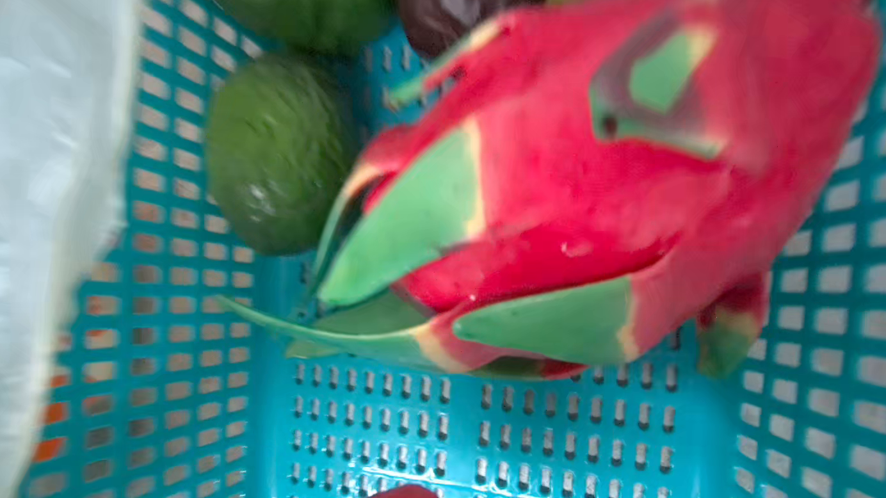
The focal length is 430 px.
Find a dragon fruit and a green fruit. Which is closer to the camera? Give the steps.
Dragon fruit: pixel (586, 208), depth ≈ 8.4 cm
Green fruit: pixel (278, 130), depth ≈ 14.5 cm
Comparison: 8.4 < 14.5
Closer to the camera: dragon fruit
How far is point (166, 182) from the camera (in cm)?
15.7
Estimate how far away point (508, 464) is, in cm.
18.3
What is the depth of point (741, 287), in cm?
11.9
